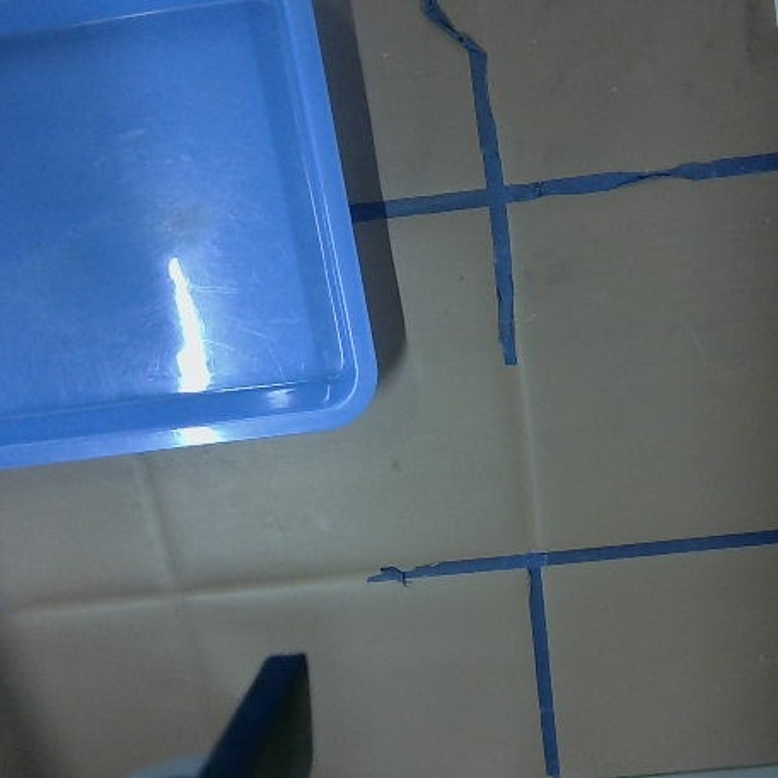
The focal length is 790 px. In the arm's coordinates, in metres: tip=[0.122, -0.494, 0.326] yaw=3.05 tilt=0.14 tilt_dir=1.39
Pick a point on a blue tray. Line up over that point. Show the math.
Blue tray: at (152, 289)
Where the gripper would land: (515, 339)
Offset right in the image ~ -0.216 m
Offset up in the image ~ 0.035 m
Image right, in the arm's axes = (cos(yaw), sin(yaw)) = (cos(3.05), sin(3.05)) = (-0.996, 0.091)
Image up, in the arm's axes = (-sin(yaw), cos(yaw)) = (-0.091, -0.996)
Move = offset right * image right + offset up * image up = -0.216 * (-0.996, 0.091) + 0.035 * (-0.091, -0.996) = (0.212, -0.055) m
Target = tip + move = (0.122, -0.494) + (0.212, -0.055) = (0.334, -0.549) m
Length of the move = sqrt(0.212**2 + (-0.055)**2) = 0.219 m
Lined up before the move (within 0.02 m)? 0.219 >= 0.02, so no
